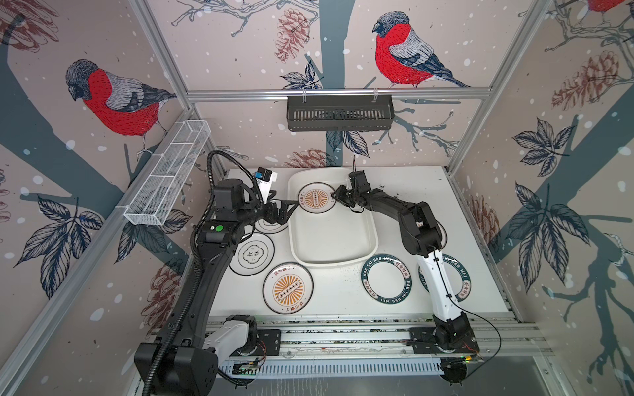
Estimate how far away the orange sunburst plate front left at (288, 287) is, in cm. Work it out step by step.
Edges: (262, 287), (313, 287)
Real span ≈ 18.2 cm
Span in the image = 313 − 262 = 51 px
Focal length ≈ 240 px
Distance from the camera = focal length × real span / span in the image = 240 × 18.2 / 51 = 85.6 cm
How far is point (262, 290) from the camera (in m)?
0.840
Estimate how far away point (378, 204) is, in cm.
78.9
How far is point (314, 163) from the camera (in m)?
1.252
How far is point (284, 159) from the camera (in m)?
1.235
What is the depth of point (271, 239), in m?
0.971
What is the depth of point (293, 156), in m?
1.223
